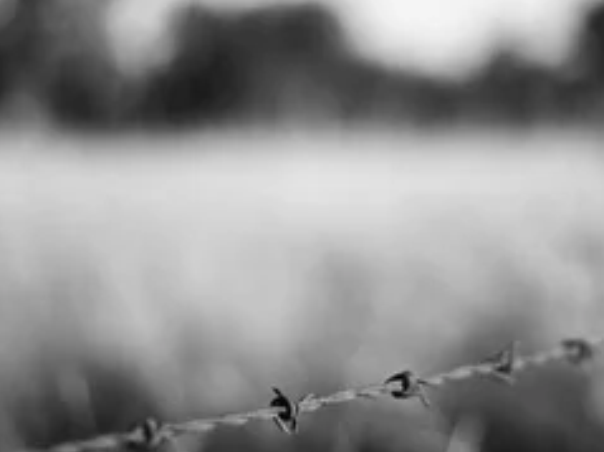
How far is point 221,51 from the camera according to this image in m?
34.2

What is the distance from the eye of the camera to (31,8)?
13710 millimetres

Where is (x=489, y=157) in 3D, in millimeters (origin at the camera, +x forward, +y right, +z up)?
(14422, 2763, 1006)

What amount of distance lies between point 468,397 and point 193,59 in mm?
28490

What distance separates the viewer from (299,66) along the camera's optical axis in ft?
121

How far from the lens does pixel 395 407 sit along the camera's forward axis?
11.5 ft

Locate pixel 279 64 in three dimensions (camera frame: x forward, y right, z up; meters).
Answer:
(36.22, -0.81, 5.94)

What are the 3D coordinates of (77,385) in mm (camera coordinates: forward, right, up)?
(3631, -778, -549)

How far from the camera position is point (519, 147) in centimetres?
1577

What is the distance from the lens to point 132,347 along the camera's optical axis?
4.33 metres

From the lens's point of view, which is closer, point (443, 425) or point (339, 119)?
point (443, 425)

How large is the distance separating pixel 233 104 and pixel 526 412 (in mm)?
23466

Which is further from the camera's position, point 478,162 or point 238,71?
point 238,71

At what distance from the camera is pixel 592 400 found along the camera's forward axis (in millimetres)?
3314

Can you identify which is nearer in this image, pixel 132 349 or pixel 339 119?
pixel 132 349

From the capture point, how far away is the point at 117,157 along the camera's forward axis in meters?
10.5

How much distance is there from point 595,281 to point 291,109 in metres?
11.1

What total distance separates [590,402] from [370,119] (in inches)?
562

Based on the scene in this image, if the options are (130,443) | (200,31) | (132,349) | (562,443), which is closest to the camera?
(130,443)

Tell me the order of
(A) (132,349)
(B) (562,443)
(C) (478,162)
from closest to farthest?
(B) (562,443) → (A) (132,349) → (C) (478,162)

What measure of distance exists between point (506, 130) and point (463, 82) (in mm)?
5891

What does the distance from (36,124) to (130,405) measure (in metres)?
2.39

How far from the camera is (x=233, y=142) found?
13.2 meters
